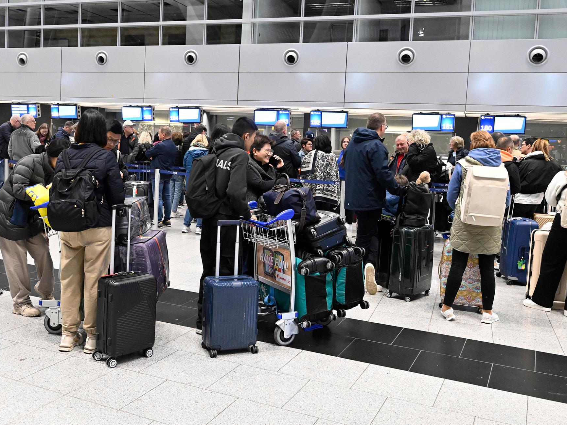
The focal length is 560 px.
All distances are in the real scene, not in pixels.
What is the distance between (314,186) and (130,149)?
185 inches

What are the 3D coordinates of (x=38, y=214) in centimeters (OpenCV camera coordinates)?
(-199, 1, 445)

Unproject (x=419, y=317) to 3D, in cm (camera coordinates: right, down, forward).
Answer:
(125, 96, 524)

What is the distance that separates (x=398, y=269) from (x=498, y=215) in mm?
1234

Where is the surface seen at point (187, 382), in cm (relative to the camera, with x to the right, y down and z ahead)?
(-60, 106, 347)

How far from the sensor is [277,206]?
4292mm

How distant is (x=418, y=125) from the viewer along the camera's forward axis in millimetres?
14438

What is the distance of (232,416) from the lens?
3.06m

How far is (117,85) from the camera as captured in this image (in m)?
17.4

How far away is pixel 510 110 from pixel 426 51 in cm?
256

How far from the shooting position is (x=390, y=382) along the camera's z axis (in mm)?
3685

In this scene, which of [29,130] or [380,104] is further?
[380,104]

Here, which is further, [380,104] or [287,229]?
[380,104]

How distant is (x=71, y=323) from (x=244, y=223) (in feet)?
4.79

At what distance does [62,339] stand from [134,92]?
1439 cm

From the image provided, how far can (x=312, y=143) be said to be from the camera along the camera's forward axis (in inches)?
398

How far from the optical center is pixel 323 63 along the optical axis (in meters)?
15.4

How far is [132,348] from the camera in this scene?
12.2 ft

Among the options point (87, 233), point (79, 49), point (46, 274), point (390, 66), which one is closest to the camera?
point (87, 233)

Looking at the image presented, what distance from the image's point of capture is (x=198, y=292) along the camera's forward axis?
570cm

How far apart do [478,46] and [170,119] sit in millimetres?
8675

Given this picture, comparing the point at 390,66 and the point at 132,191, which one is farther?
the point at 390,66

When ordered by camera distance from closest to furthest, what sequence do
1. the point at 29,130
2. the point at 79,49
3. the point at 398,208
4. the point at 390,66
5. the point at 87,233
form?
the point at 87,233, the point at 398,208, the point at 29,130, the point at 390,66, the point at 79,49
